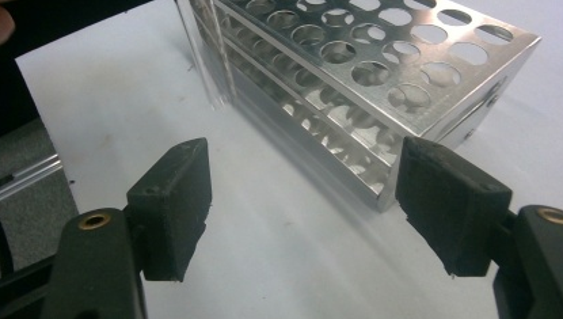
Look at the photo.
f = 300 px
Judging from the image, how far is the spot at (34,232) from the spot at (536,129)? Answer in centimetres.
Roughly 122.7 centimetres.
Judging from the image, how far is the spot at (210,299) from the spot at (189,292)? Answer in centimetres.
Roughly 1.3 centimetres.
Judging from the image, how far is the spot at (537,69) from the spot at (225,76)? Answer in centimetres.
Roughly 26.1 centimetres.
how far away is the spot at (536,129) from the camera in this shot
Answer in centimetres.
Looks like 20.6 centimetres.
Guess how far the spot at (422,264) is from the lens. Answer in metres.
0.162 metres.
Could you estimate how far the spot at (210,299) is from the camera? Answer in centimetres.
16.2 centimetres or so.
